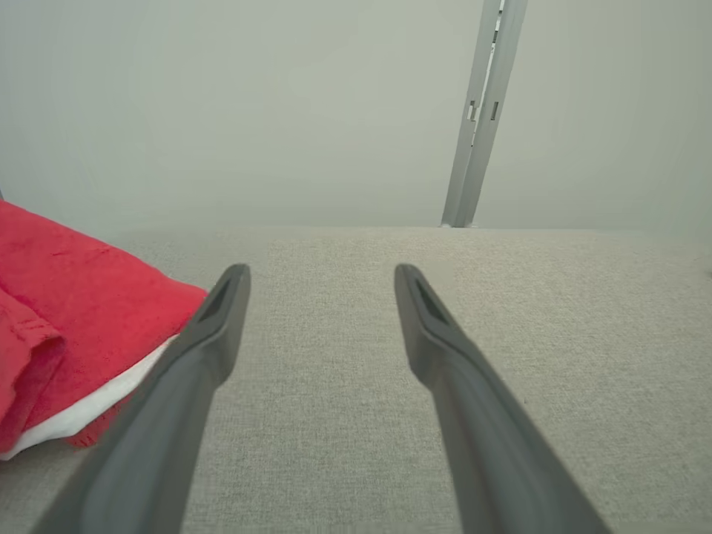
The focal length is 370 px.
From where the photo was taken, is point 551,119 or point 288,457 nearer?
point 288,457

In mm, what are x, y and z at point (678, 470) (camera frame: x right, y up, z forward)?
(197, -125, 238)

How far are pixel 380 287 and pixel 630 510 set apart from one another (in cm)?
23.0

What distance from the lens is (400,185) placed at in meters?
0.788

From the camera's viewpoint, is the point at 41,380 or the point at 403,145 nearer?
the point at 41,380

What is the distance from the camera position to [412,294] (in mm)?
96

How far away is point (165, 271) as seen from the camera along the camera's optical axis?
0.371m

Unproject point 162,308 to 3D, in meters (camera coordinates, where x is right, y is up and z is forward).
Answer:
(-0.132, -0.029, 0.233)

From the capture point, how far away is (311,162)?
0.734 metres

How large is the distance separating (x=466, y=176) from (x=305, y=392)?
0.669 metres

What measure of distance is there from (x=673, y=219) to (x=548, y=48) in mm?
538

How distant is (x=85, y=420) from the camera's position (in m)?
0.187

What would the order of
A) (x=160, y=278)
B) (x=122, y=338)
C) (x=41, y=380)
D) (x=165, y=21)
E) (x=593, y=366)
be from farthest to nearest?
(x=165, y=21) > (x=593, y=366) > (x=160, y=278) > (x=122, y=338) > (x=41, y=380)

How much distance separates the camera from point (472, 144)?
0.764m

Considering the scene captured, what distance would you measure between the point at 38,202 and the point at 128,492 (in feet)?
3.076

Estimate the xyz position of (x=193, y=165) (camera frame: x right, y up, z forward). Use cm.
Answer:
(-33.2, 20.9, 70.3)

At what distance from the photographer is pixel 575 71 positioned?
0.714m

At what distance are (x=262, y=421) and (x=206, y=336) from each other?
0.597 feet

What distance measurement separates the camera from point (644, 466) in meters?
0.238

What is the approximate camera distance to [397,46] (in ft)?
2.131

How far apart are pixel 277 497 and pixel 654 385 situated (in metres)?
0.283

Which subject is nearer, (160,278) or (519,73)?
(160,278)

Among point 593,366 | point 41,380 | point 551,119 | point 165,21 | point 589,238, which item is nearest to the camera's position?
point 41,380
